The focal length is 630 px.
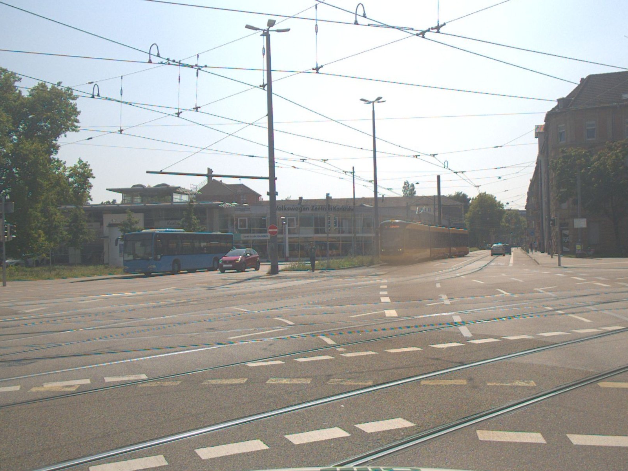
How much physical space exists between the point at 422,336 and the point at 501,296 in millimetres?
7987

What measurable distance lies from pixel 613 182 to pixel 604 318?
175 ft

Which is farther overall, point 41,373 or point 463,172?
point 463,172

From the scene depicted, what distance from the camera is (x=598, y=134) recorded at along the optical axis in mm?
68455

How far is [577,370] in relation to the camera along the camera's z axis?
7.13 metres

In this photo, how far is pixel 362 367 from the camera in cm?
768

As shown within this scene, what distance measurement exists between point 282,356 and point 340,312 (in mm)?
5637

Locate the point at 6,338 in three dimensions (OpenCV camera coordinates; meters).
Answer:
(-5.47, 1.74, 11.49)

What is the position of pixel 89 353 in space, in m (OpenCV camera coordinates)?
(-3.32, 1.67, 9.52)

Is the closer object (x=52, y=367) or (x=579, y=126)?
(x=52, y=367)

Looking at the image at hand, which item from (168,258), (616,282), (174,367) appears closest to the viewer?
(174,367)

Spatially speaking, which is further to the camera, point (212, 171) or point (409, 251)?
point (409, 251)

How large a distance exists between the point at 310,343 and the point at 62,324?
20.7ft

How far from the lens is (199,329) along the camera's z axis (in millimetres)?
11864

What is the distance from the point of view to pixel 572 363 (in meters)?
7.52

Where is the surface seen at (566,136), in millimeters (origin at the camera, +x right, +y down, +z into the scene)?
(28187, -10578, 69696)

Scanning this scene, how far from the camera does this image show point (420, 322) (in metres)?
12.0

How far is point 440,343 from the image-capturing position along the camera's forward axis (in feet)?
30.9

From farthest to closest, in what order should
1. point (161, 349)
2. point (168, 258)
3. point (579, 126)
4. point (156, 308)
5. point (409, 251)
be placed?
point (579, 126), point (409, 251), point (168, 258), point (156, 308), point (161, 349)

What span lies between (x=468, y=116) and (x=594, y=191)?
140 feet

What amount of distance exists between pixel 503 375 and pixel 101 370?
485 centimetres

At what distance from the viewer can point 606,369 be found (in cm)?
716

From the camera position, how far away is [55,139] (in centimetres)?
6247
